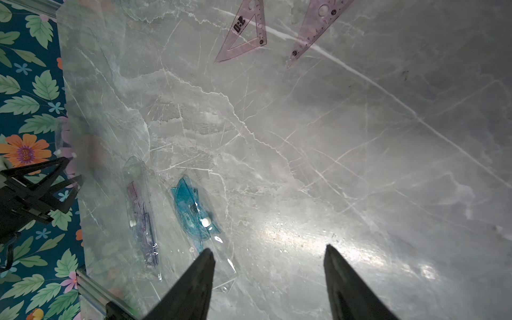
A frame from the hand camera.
<question>How far forward of the tool tip is the purple protractor at x=258, y=41, along the tool axis? Use a full sentence.</question>
<answer>Ignoring sideways offset, the purple protractor at x=258, y=41 is ahead of the fingertips along the approach axis by 18.8 cm.</answer>
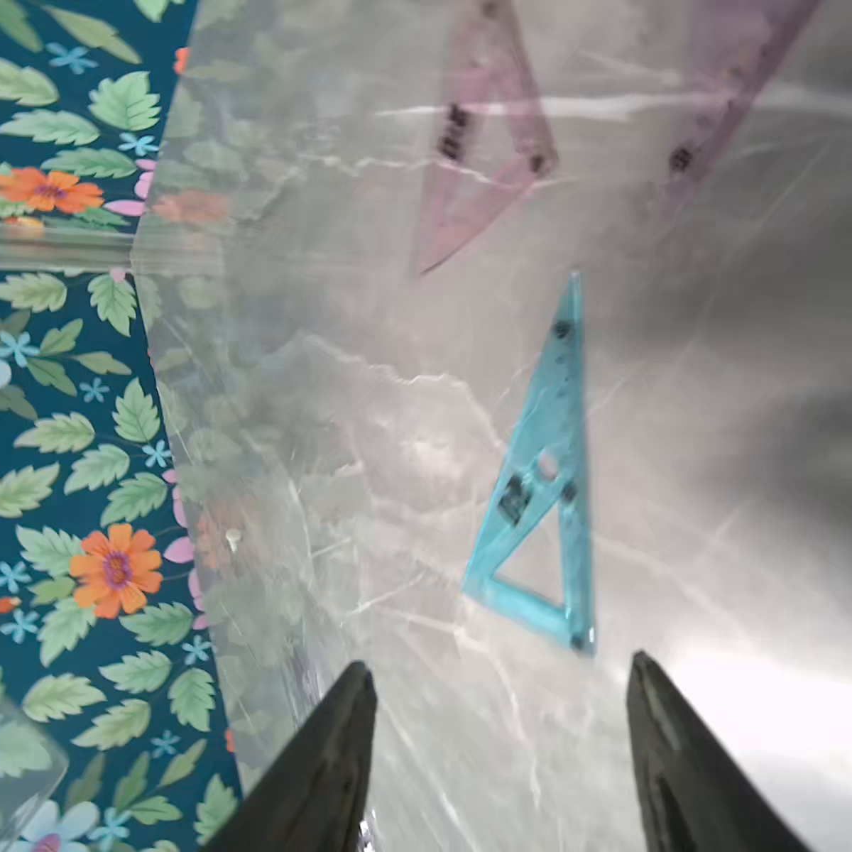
<question>How far forward of the tool tip is the blue triangle at x=544, y=477, along the tool axis? Use a full sentence.</question>
<answer>Ignoring sideways offset, the blue triangle at x=544, y=477 is ahead of the fingertips along the approach axis by 7.6 cm.</answer>
